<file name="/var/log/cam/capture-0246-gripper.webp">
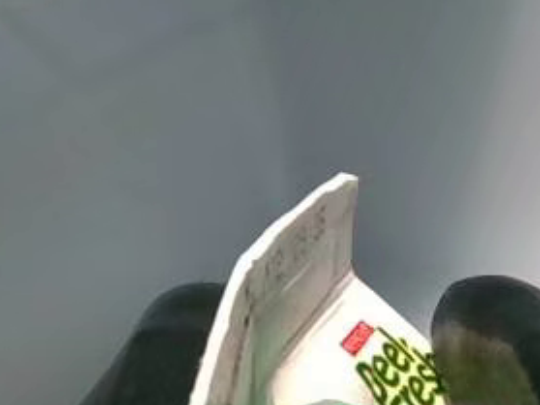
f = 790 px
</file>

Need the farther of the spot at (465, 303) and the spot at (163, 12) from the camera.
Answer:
spot at (163, 12)
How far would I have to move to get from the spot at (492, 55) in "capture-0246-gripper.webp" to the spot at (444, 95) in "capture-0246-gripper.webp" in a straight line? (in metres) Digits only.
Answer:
0.025
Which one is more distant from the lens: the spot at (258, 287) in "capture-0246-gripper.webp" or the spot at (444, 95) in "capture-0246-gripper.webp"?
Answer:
spot at (444, 95) in "capture-0246-gripper.webp"
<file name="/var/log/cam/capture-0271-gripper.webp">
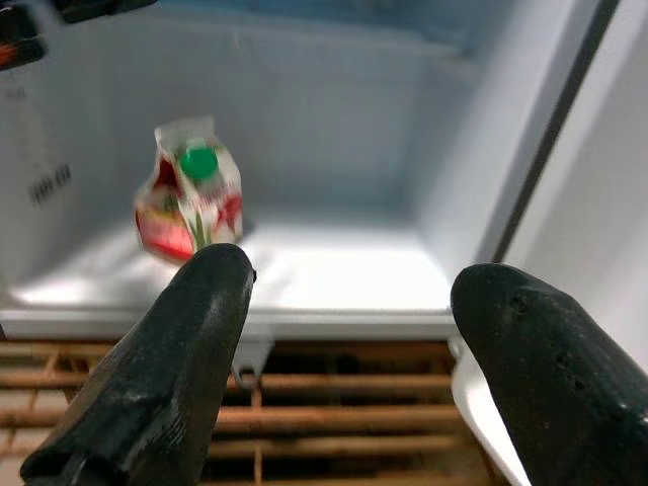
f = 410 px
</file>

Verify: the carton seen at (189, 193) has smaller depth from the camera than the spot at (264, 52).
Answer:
Yes
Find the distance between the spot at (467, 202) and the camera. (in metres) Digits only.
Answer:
0.334
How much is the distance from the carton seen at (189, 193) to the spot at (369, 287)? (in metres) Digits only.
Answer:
0.169
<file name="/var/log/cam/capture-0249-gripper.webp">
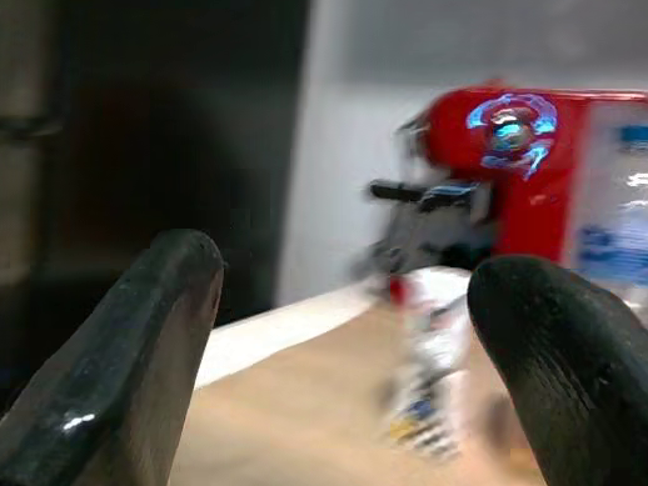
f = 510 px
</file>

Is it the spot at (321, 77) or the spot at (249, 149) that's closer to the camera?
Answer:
spot at (249, 149)
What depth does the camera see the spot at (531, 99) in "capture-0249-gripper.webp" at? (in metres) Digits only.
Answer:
0.551
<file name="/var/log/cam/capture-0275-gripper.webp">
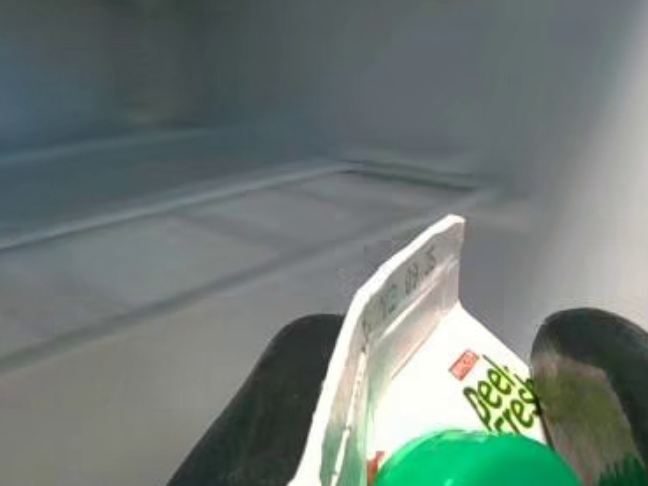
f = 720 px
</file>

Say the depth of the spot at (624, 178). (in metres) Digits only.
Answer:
0.311
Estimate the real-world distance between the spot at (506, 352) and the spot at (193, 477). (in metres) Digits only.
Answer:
0.053
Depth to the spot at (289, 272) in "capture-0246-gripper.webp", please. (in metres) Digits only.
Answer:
0.093
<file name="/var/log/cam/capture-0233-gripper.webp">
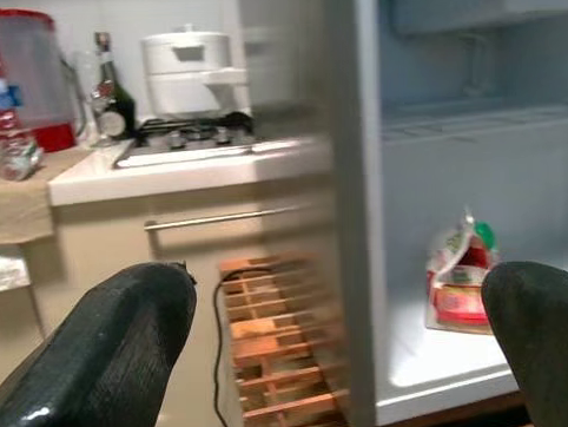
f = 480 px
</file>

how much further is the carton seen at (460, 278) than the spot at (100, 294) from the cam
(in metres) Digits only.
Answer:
0.372
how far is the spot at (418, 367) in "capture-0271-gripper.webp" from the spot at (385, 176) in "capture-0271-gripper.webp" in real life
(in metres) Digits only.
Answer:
0.220
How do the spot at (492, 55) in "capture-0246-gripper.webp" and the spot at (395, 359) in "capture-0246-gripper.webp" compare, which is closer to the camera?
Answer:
spot at (395, 359) in "capture-0246-gripper.webp"
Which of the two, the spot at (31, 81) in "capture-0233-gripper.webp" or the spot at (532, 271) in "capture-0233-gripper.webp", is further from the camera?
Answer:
spot at (31, 81) in "capture-0233-gripper.webp"
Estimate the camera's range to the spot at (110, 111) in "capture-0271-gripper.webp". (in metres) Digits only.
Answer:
0.392
